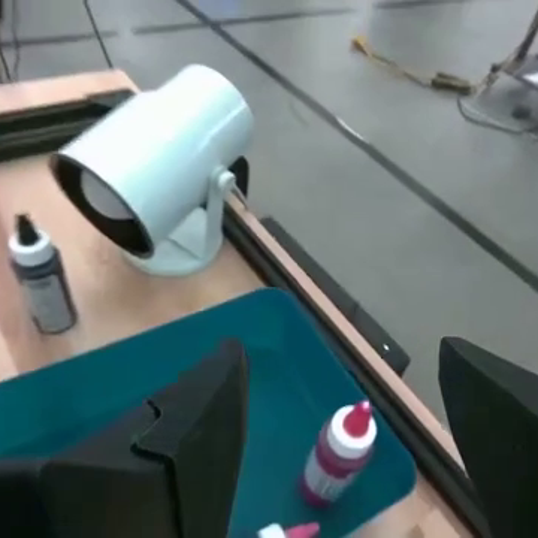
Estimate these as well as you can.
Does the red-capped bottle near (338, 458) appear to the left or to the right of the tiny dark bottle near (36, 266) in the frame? right
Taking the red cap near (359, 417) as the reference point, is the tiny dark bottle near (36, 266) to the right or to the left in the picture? left
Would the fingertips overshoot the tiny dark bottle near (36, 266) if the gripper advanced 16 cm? nope
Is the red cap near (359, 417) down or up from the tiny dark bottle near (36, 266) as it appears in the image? down
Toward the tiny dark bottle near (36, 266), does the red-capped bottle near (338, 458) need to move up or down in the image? up
